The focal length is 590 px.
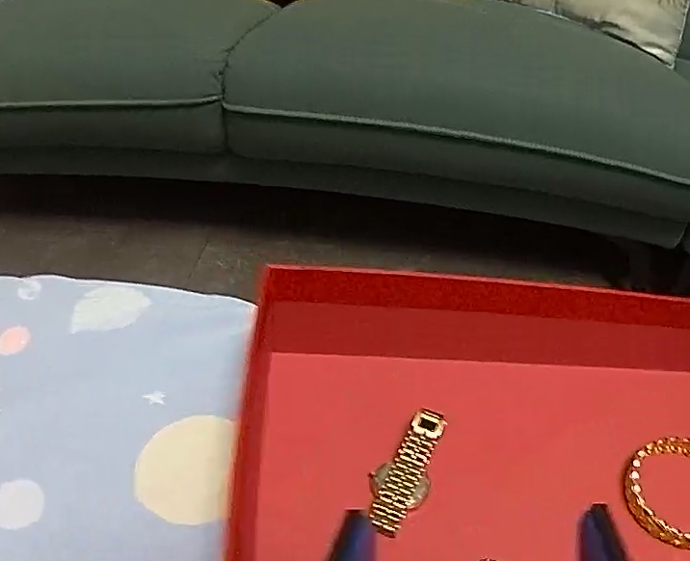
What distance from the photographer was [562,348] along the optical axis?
27.0 cm

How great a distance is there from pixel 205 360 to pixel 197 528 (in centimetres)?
8.5

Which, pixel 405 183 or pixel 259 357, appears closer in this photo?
pixel 259 357

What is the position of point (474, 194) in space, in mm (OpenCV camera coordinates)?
(173, -120, 801)

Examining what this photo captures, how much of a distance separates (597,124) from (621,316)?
1.773 ft

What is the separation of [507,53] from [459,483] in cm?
70.2

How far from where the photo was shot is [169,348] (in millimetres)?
273

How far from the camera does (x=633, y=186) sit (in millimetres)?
729

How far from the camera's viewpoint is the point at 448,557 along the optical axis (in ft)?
0.646

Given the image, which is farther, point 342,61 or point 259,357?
point 342,61

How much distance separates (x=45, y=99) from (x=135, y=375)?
2.203ft

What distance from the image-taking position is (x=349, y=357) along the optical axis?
0.272 m

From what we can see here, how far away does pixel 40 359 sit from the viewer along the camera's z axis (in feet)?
0.857

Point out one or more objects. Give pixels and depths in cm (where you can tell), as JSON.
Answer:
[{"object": "gold chain bangle", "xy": [684, 492]}, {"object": "gold watch", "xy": [408, 468], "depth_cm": 22.0}, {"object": "red tray", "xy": [282, 330], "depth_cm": 26.3}, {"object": "green sofa", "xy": [379, 68], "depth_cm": 73.2}]

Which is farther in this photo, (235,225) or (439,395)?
(235,225)

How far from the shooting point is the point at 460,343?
27.0cm

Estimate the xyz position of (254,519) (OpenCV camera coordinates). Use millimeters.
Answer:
(-35, 83, 201)

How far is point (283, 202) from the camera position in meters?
1.130
